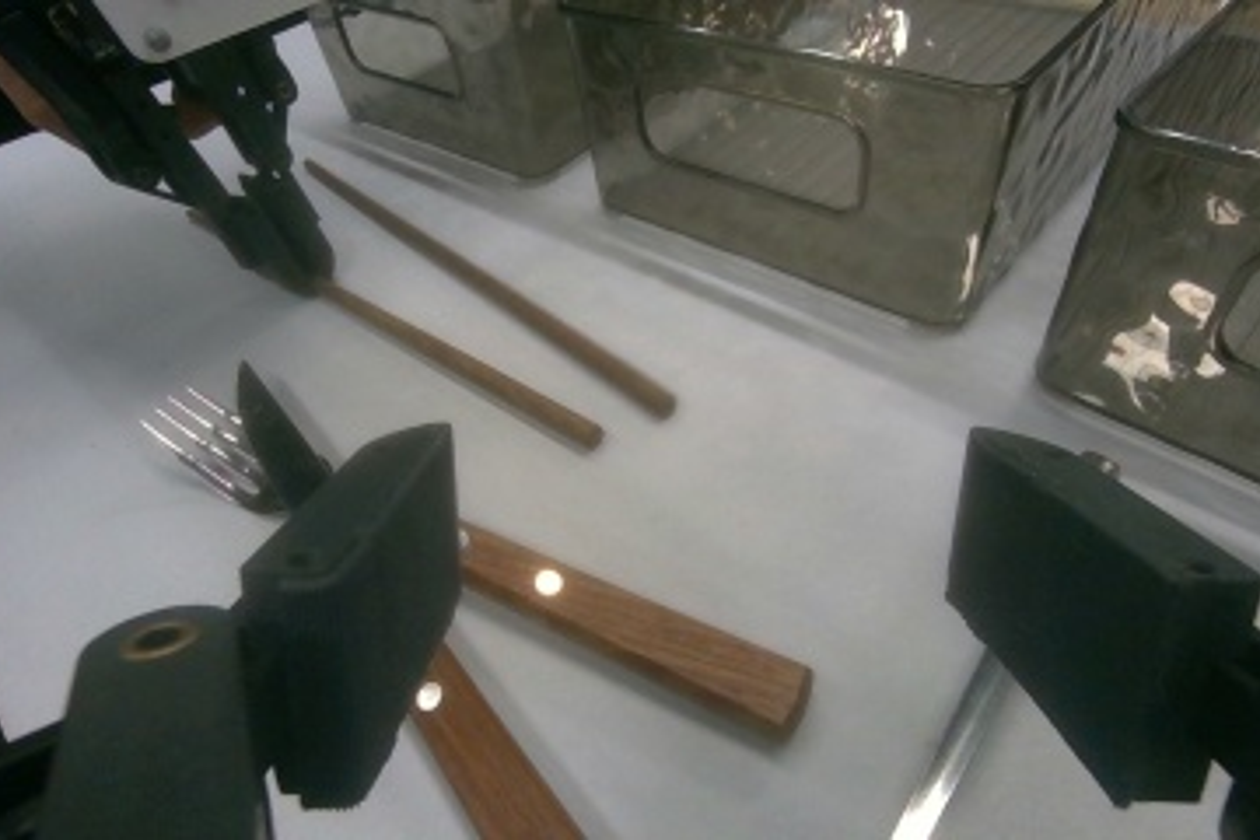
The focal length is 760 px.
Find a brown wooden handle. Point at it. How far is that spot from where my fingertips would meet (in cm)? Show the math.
Where the fingertips would meet: at (696, 464), depth ≈ 11.2 cm
Brown wooden handle: at (509, 803), depth ≈ 14.5 cm
Forward = object depth − fingertip depth = 14.5 − 11.2 = 3.3 cm
Right of the fingertips ≈ -3.3 cm
Down from the fingertips ≈ 6.7 cm
Straight-line distance = √(forward² + right² + down²) = √(3.3² + (-3.3)² + 6.7²) = 8.2 cm
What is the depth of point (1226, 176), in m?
0.146
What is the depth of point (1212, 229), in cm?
15.4
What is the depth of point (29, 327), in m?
0.298
